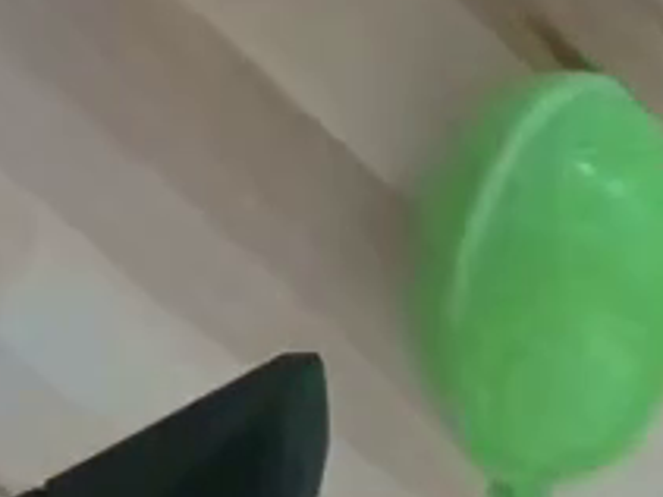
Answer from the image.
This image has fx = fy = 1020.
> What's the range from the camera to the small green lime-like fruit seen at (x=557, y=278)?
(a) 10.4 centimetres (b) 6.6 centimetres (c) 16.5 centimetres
c
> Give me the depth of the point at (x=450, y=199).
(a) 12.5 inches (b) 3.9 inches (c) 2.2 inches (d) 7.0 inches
d
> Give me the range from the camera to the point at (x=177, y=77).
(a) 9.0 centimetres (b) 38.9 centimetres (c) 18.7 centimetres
c
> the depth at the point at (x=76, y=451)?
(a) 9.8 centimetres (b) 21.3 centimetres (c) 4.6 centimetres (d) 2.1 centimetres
b
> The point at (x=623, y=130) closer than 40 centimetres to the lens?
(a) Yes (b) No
a
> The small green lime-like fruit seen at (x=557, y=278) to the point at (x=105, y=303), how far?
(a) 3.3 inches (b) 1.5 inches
a
